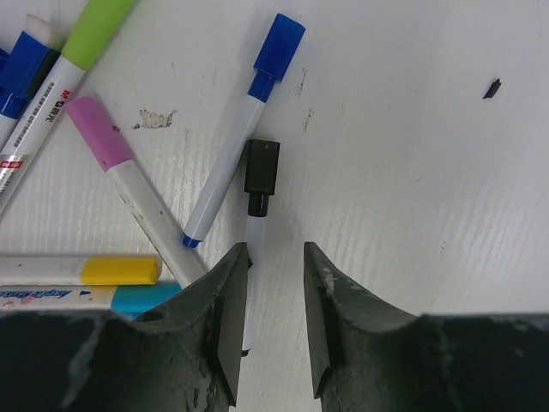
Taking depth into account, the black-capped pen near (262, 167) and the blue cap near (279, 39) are 0.05 meters apart.
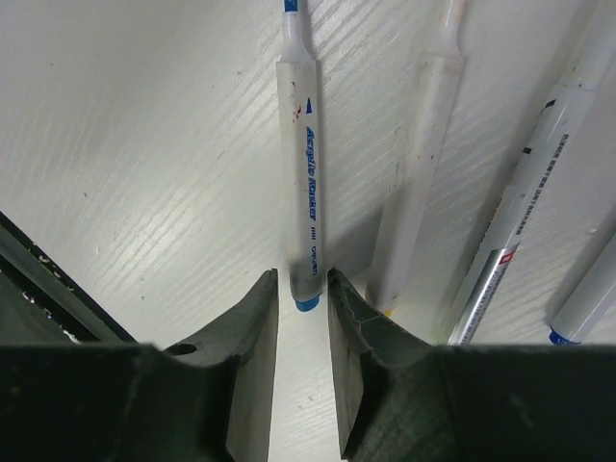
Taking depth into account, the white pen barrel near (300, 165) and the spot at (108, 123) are 0.09 meters apart.
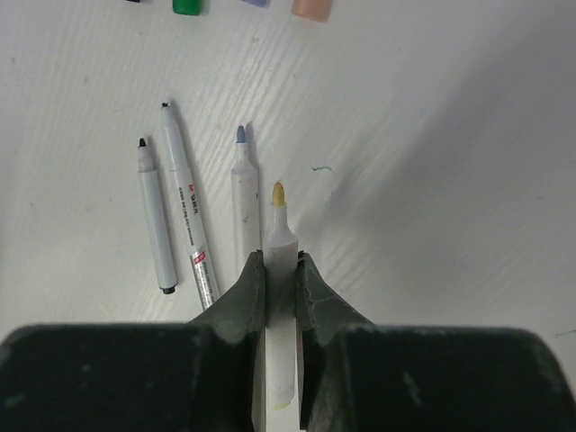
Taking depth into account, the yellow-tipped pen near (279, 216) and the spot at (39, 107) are 0.15 meters apart.
